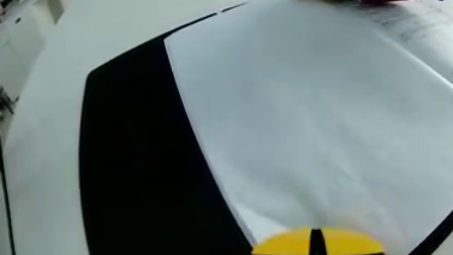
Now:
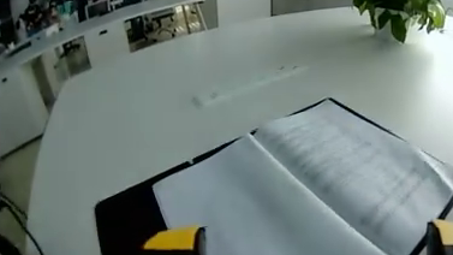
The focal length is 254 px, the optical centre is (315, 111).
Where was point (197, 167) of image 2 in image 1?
[226, 14]
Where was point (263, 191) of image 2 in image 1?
[319, 32]
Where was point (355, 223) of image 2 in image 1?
[446, 75]
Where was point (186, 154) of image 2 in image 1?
[214, 8]
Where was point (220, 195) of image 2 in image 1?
[257, 37]
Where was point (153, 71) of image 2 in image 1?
out of view
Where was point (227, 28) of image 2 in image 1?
out of view
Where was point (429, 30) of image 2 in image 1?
out of view
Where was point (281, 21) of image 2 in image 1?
out of view
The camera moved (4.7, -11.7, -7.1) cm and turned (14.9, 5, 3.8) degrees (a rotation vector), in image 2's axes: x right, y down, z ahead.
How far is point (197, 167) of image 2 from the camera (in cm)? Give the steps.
In image 1: (226, 14)
Lens distortion: too large to triangulate
Depth ≈ 34.7 cm
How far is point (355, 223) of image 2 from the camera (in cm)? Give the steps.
In image 1: (446, 75)
Lens distortion: too large to triangulate
Depth ≈ 27.6 cm
